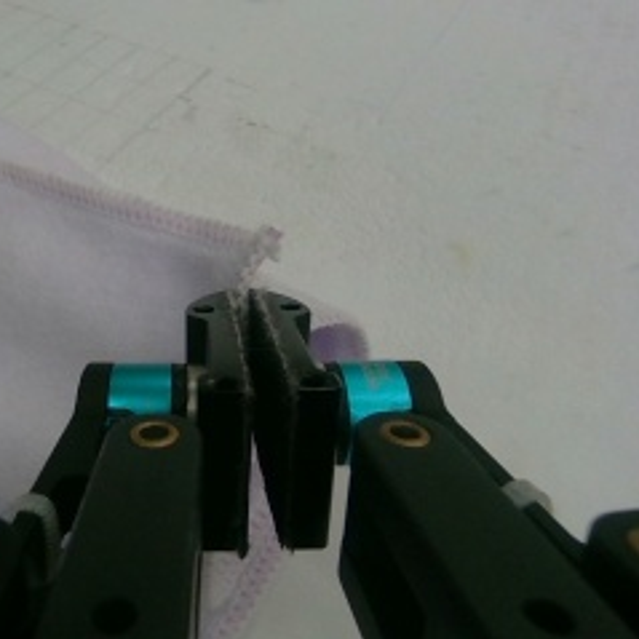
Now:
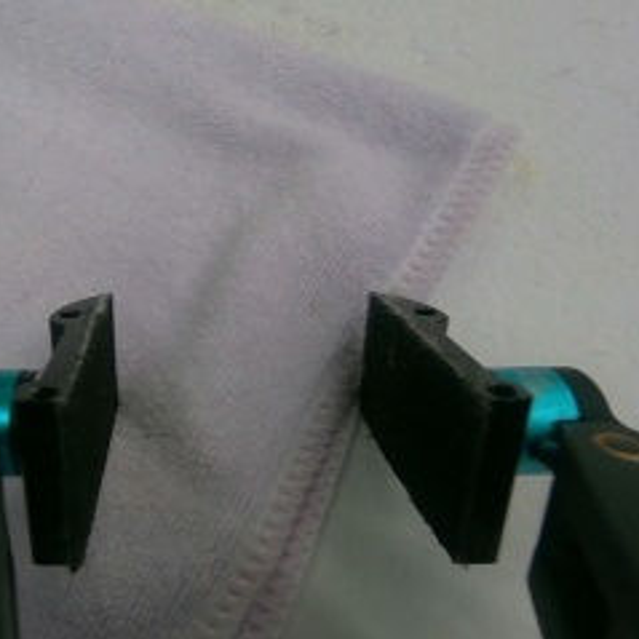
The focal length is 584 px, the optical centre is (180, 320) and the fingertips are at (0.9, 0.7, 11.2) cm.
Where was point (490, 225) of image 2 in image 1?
[439, 291]
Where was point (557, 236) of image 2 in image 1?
[485, 299]
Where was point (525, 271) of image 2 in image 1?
[462, 322]
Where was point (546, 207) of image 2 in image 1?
[479, 279]
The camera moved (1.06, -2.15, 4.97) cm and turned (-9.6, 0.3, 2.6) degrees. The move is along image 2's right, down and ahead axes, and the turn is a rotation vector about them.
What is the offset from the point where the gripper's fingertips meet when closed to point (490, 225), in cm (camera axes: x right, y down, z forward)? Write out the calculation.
Match in image 1: (439, 291)
Lens distortion: small
With the camera's turn undone = (439, 291) rotated by (9.6, -0.3, -2.6) degrees = (438, 179)
Shift in x = 438 - 490 = -52 px
Pixels from centre = 438 - 180 = 258 px
Depth = (focal length * move right - pixels from centre * move ahead) / shift = (584 * 1.06 - 258 * 4.97) / (-52) = (619.04 - 1282.26) / (-52) = -663.22 / (-52) = 12.8 cm
Right of the camera = (x - centre x) * depth / focal length = (490 - 180) * 12.8 / 584 = 6.8 cm
Down from the camera = (y - centre y) * depth / focal length = (225 - 320) * 12.8 / 584 = -2.1 cm
Offset = (right, down, depth) - fingertips = (6.8, -2.1, 12.8) - (0.9, 0.7, 11.2) = (5.9, -2.8, 1.6) cm
Between the fingers? no
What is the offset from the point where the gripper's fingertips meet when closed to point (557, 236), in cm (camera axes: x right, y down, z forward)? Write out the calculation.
Match in image 1: (485, 299)
Lens distortion: small
With the camera's turn undone = (485, 299) rotated by (9.6, -0.3, -2.6) degrees = (484, 186)
Shift in x = 484 - 557 = -73 px
Pixels from centre = 484 - 180 = 304 px
Depth = (focal length * move right - pixels from centre * move ahead) / shift = (584 * 1.06 - 304 * 4.97) / (-73) = (619.04 - 1510.88) / (-73) = -891.84 / (-73) = 12.2 cm
Right of the camera = (x - centre x) * depth / focal length = (557 - 180) * 12.2 / 584 = 7.9 cm
Down from the camera = (y - centre y) * depth / focal length = (236 - 320) * 12.2 / 584 = -1.8 cm
Offset = (right, down, depth) - fingertips = (7.9, -1.8, 12.2) - (0.9, 0.7, 11.2) = (7.0, -2.5, 1.0) cm
Between the fingers? no
